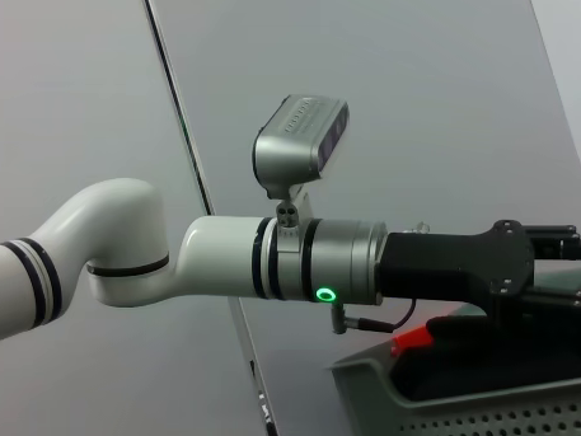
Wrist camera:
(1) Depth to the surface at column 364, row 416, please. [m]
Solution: 0.571 metres.
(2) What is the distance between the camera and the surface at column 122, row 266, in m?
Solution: 0.548 metres.
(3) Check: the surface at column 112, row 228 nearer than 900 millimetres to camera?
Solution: Yes.
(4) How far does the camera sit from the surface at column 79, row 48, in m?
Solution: 0.769 metres.
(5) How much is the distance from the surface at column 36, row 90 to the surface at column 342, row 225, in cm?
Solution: 38.0 centimetres.
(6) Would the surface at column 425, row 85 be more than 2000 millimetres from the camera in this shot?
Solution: No.
